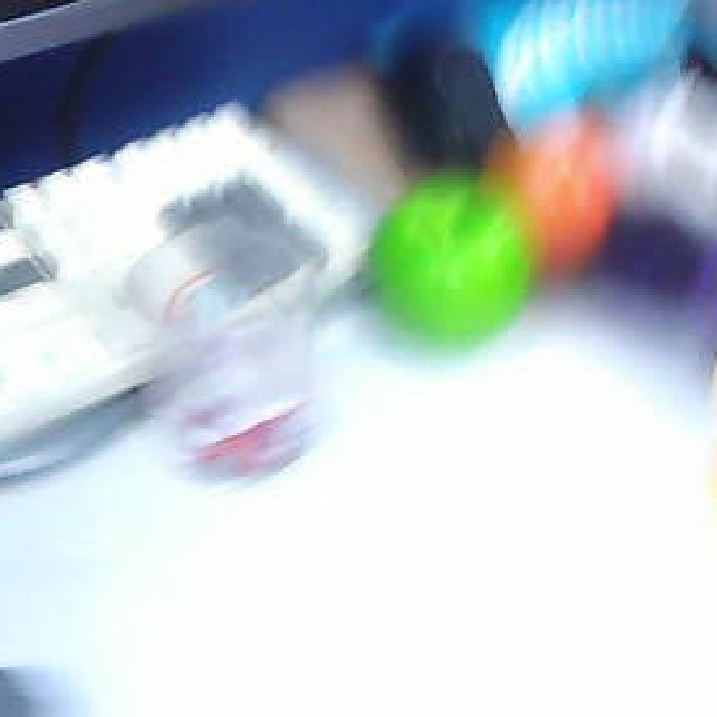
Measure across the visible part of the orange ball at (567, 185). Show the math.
Real size ≈ 6.7 cm
Endpoints: (536, 130), (601, 243)
Size in the image = √((601 - 536)² + (243 - 130)²) = 130 px
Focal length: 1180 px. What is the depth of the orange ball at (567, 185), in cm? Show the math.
Distance = focal length × real size / size in the image = 1180 × 6.7 / 130 = 60.8 cm
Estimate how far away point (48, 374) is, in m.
0.523
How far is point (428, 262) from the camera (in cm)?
55.1
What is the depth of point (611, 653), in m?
0.446
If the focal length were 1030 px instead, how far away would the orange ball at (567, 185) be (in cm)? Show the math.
Distance = focal length × real size / size in the image = 1030 × 6.7 / 130 = 53.1 cm
